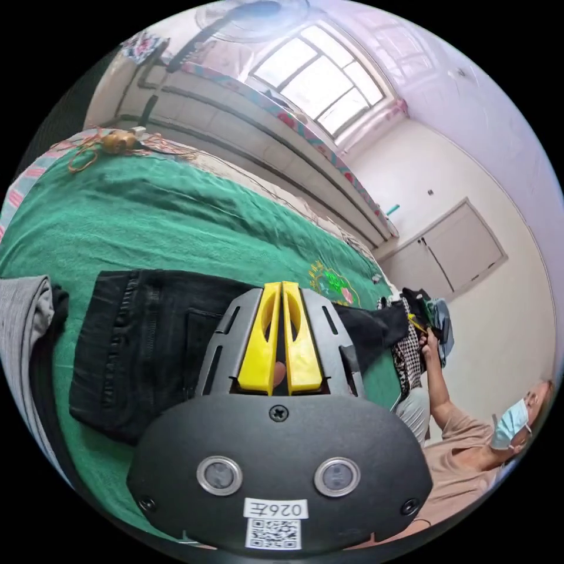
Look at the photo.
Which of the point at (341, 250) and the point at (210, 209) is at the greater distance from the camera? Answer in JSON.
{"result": "point at (341, 250)"}
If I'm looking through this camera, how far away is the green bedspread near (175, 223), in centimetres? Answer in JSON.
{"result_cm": 26.2}
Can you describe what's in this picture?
A fisheye view from a gripper with yellow jaws shows black trousers laid on a green bedspread, with other clothes nearby, a person in a face mask on the right and a bright window above.
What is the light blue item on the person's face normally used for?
It is a face mask, used to cover the nose and mouth to limit the spread of germs or dust.
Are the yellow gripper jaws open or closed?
The yellow jaws are closed, or very nearly so.
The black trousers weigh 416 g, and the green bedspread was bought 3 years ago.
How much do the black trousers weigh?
The black trousers weigh 416 g.
